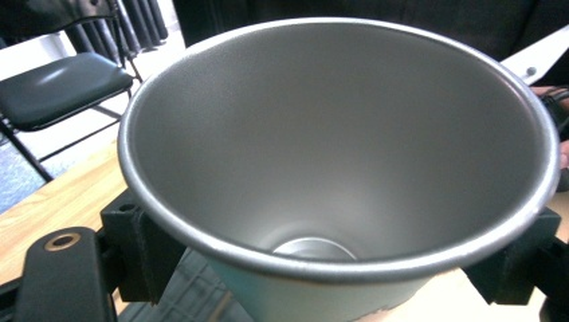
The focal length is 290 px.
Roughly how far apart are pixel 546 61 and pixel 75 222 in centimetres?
49.3

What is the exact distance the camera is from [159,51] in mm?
2201

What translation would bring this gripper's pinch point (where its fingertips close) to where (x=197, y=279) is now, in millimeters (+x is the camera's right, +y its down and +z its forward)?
(-77, 86, 113)

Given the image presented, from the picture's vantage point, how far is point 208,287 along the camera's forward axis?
222 mm

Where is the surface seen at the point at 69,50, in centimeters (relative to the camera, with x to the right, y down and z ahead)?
(-112.9, -58.2, 152.0)

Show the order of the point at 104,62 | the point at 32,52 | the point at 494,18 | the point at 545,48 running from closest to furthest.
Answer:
the point at 545,48
the point at 494,18
the point at 104,62
the point at 32,52

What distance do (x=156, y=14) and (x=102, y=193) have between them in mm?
2206

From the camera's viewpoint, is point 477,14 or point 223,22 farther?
point 223,22

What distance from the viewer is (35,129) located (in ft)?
2.794

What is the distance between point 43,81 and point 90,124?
679 mm

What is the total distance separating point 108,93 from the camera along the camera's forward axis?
3.105 ft

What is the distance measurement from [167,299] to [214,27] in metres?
1.346

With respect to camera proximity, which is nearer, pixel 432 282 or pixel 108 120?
pixel 432 282

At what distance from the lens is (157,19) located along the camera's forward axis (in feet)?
7.034

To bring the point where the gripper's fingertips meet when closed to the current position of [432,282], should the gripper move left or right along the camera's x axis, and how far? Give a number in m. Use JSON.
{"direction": "right", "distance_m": 0.121}

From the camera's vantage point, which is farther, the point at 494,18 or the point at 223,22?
the point at 223,22

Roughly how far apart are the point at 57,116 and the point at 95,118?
2.839 ft

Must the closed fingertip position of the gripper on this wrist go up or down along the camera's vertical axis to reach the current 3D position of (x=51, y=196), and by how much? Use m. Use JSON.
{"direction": "down", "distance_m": 0.038}

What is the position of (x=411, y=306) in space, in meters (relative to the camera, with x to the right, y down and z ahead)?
(0.107, 0.122, 0.241)

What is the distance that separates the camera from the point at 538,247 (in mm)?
66

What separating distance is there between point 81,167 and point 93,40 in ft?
6.316

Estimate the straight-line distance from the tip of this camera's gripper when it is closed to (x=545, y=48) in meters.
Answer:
0.274

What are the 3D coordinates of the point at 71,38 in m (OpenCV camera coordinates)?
(-1.228, -0.711, 1.673)

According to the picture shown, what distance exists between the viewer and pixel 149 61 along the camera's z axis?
2100mm

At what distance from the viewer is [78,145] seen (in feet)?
4.702

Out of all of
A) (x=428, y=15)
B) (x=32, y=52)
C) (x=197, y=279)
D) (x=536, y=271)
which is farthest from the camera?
(x=32, y=52)

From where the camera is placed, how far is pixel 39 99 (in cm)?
88.0
